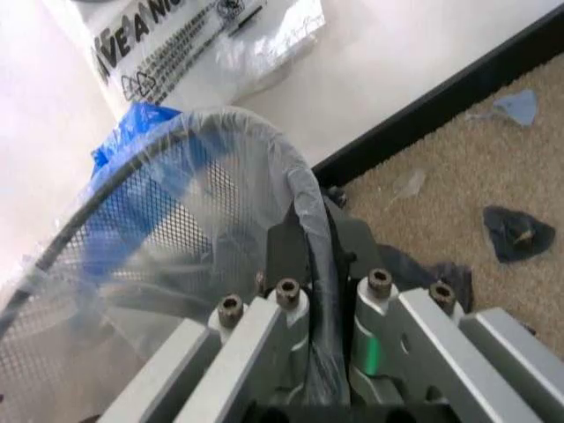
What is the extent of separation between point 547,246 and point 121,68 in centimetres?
41.9

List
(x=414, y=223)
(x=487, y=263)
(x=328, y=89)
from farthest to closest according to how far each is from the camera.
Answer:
(x=328, y=89) → (x=414, y=223) → (x=487, y=263)

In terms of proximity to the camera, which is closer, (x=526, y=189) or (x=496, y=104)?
(x=526, y=189)

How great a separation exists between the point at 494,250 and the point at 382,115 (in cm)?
20.6

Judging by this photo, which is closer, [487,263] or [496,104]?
[487,263]

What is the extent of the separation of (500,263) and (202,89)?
1.120 feet

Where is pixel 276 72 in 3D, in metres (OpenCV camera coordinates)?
(-0.004, -0.138, 0.375)

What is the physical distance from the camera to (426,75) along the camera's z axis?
0.398m

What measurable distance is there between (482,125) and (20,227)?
743mm

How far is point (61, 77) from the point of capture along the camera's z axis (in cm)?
37.0

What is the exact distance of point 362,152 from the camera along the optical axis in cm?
43.2

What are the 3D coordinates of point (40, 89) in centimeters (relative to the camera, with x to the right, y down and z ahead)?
(-31.6, -12.3, 37.7)

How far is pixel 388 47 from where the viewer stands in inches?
14.80

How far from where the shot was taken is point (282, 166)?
12.8cm

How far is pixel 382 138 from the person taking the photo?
0.424m

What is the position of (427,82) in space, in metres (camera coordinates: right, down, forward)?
(0.211, -0.139, 0.404)

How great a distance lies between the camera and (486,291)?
27.8cm

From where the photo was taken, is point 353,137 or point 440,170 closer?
point 440,170

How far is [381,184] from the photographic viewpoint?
39.8cm

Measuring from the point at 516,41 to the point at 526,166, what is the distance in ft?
0.485

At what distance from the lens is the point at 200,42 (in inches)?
12.19

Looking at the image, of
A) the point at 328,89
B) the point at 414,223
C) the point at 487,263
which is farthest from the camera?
the point at 328,89

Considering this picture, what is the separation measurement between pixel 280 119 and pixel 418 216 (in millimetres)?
210
